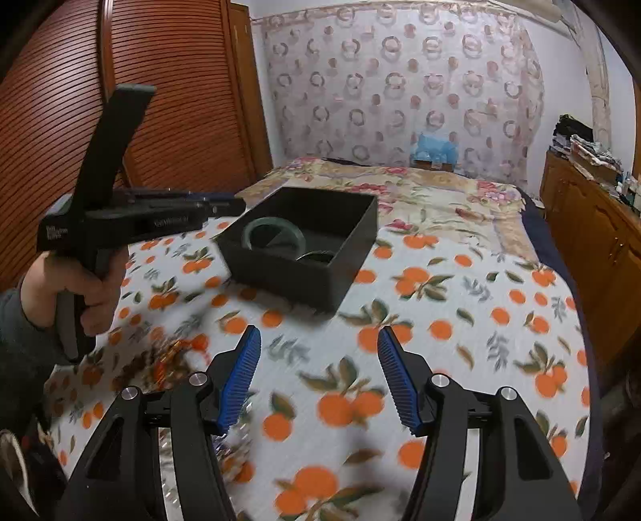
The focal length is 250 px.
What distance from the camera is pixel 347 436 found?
135mm

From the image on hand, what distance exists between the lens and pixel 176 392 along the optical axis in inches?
2.58

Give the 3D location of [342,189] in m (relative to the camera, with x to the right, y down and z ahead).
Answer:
(0.112, -0.390, 1.142)

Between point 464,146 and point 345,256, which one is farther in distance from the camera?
point 464,146

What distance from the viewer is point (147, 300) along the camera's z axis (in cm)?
25.8

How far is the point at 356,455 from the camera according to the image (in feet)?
0.41

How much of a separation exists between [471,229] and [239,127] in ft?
4.04

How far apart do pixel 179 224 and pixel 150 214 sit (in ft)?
0.07

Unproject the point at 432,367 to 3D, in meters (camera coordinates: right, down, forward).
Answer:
(0.086, 0.073, 0.162)

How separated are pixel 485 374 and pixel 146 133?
114.0cm

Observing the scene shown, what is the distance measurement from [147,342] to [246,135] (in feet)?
4.31

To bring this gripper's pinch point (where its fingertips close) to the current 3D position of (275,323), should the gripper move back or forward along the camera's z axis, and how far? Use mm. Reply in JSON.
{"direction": "forward", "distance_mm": 86}

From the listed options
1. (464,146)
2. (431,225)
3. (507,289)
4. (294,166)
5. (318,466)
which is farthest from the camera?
(464,146)

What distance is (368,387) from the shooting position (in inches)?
6.31

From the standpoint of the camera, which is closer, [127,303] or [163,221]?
[163,221]

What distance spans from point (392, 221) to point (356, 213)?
0.63 meters

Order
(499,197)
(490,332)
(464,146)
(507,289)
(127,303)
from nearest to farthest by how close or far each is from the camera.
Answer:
(490,332)
(507,289)
(127,303)
(499,197)
(464,146)

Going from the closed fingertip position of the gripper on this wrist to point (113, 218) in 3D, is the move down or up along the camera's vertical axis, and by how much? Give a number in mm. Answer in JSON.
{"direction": "up", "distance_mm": 65}

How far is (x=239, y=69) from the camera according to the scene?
956 mm

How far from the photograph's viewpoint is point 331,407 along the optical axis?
0.501 feet

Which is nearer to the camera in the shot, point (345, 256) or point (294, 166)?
point (345, 256)

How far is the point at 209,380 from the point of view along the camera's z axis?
74 mm

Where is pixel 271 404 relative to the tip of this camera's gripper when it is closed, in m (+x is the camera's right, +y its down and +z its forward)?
(-0.036, 0.060, 0.029)

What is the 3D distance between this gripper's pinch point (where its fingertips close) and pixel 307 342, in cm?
7.2

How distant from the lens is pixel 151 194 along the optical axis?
6.85 inches

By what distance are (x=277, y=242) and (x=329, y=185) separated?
0.98 meters

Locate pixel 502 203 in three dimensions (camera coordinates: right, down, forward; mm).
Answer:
(876, -319, 910)
